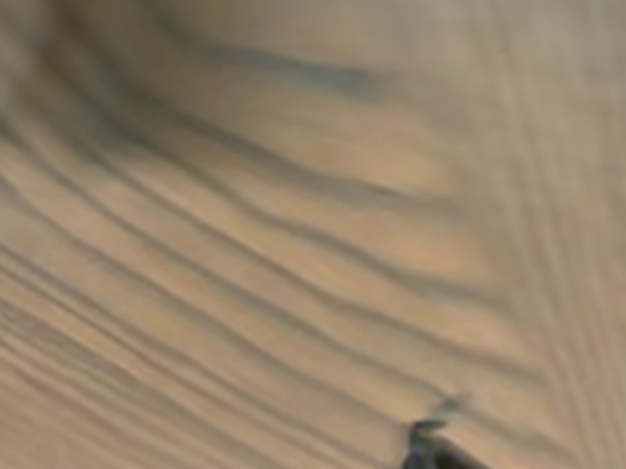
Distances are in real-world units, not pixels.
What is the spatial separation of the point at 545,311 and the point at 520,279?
1.3cm

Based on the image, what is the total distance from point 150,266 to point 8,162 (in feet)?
0.11

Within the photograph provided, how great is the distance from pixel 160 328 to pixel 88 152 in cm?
4.7

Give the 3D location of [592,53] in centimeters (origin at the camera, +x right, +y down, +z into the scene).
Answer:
(3.8, -2.6, 12.2)

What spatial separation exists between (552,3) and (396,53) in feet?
0.07

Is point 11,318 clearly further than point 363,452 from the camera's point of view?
No

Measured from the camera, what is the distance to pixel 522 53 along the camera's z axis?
11.9cm

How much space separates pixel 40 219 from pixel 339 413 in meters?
0.09

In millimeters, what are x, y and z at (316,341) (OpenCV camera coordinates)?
(0, 21, 165)

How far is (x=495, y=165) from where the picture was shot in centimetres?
13.6

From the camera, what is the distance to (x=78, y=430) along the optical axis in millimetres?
176

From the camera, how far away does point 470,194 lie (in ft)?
0.46

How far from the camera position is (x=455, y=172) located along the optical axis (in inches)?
5.32

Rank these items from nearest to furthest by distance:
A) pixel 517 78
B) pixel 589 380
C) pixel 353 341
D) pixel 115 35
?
1. pixel 115 35
2. pixel 517 78
3. pixel 353 341
4. pixel 589 380

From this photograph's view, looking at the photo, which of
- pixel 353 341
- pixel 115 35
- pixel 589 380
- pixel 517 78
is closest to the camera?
pixel 115 35

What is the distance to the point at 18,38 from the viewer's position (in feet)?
0.33

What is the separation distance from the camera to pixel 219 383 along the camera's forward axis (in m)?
0.17

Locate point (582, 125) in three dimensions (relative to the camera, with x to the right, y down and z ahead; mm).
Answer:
(40, -17, 132)

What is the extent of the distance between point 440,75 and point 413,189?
0.02 metres

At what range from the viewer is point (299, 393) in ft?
0.59

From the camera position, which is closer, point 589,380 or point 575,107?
point 575,107

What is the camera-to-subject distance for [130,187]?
123 millimetres

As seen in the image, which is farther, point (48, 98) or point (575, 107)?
point (575, 107)
